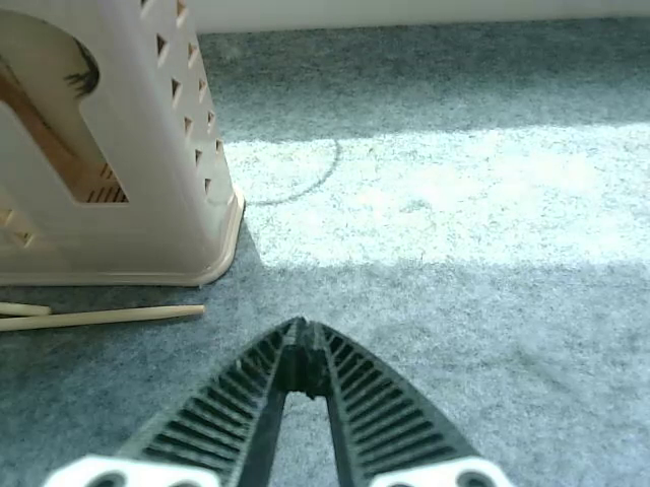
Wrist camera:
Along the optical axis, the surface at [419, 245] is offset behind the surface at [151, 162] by 7.1 centimeters.
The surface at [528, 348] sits 20.1 centimeters from the camera.
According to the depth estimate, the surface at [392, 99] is 32.4 centimeters from the camera.
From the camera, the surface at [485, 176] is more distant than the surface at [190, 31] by 9.3 centimeters.
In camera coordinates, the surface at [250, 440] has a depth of 8.0 centimeters.
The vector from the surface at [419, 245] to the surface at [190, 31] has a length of 14.4 centimeters.
